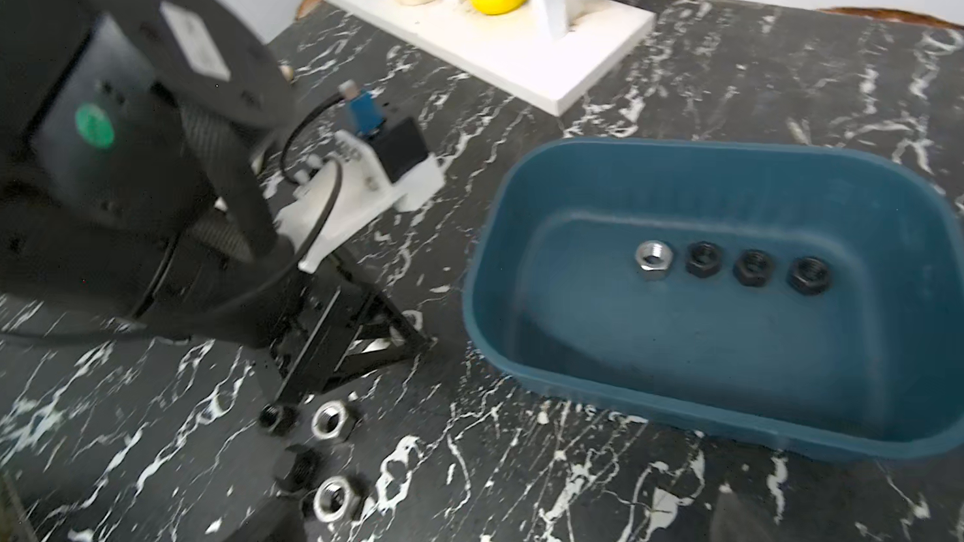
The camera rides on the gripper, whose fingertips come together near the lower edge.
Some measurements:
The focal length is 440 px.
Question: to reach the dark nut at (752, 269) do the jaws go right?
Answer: yes

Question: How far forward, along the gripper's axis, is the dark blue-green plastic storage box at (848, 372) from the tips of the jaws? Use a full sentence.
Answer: Depth-wise, along the approach, the dark blue-green plastic storage box at (848, 372) lies in front of the fingers by 139mm.

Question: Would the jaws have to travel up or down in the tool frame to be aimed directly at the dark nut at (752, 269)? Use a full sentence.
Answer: In the gripper's frame, the vertical direction toward the dark nut at (752, 269) is down.

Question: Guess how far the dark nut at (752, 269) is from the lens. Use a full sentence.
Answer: Seen from the camera, the dark nut at (752, 269) lies at a depth of 293mm.

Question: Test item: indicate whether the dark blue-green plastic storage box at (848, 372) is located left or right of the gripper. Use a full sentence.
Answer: Relative to my fingers, the dark blue-green plastic storage box at (848, 372) is on my right.

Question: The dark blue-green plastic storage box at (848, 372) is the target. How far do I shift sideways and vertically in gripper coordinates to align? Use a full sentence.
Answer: Aligning the claw with the dark blue-green plastic storage box at (848, 372) in the end effector's frame takes 192mm to the right and 73mm down.

